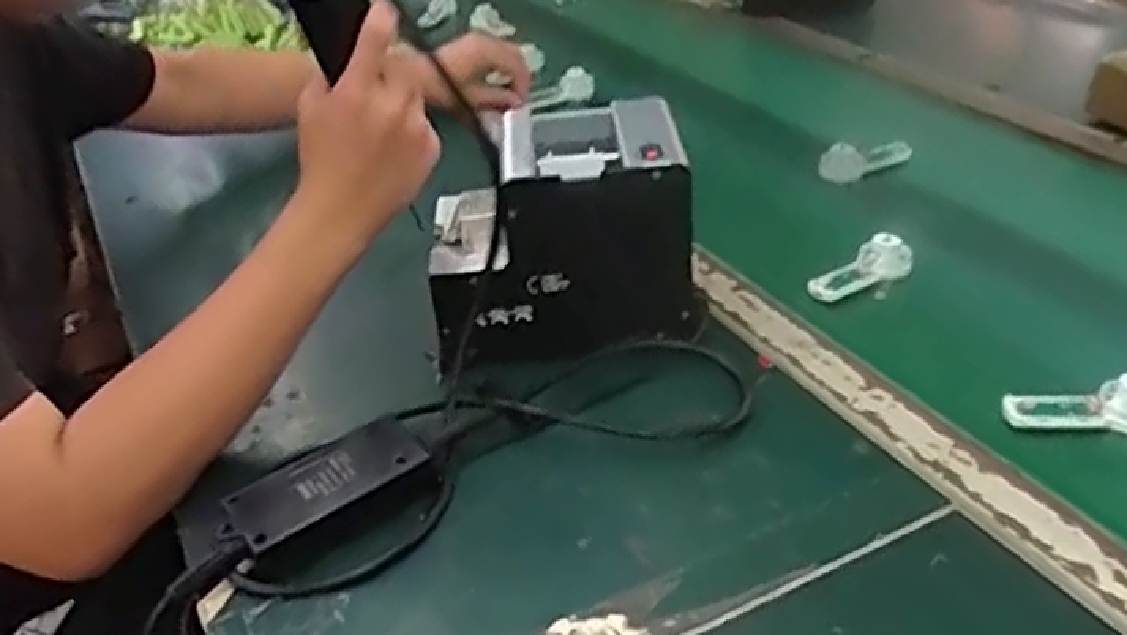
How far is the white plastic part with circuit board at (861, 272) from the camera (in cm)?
78.7
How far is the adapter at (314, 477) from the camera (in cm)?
60.1
